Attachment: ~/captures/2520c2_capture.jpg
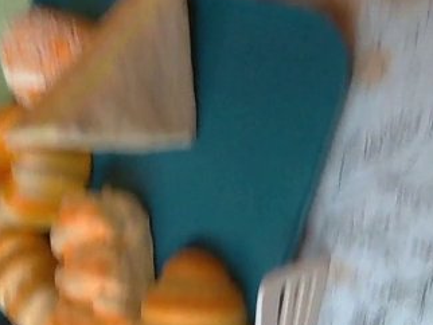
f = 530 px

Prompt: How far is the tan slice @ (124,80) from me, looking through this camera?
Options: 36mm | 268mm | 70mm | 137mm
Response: 268mm

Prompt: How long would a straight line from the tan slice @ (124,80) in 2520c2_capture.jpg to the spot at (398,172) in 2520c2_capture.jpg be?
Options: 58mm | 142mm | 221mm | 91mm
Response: 142mm

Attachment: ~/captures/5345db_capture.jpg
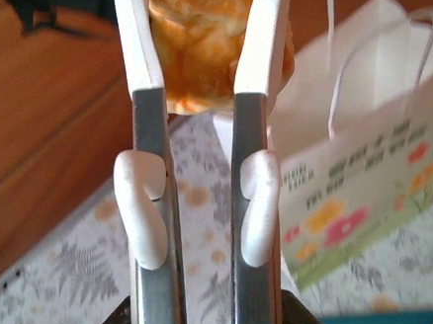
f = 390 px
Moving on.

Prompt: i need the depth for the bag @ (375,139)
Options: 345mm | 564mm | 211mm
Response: 345mm

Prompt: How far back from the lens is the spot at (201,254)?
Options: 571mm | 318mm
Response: 571mm

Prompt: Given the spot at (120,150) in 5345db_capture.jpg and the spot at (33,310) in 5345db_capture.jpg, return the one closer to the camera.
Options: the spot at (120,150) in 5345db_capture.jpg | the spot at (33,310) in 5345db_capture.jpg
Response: the spot at (33,310) in 5345db_capture.jpg

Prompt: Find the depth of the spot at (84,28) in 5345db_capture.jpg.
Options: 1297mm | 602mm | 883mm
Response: 602mm

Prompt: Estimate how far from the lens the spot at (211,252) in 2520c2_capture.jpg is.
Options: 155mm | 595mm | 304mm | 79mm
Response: 304mm

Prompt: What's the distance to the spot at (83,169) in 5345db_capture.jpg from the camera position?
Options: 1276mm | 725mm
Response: 725mm

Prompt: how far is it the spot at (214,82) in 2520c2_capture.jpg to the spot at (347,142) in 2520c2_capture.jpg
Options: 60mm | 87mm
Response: 87mm

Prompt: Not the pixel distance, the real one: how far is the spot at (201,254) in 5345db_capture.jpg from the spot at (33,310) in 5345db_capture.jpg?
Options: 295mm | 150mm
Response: 295mm

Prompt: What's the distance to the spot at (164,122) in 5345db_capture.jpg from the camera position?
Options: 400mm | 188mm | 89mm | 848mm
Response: 89mm

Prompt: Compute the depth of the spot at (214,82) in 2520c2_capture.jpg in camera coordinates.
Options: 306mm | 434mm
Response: 306mm

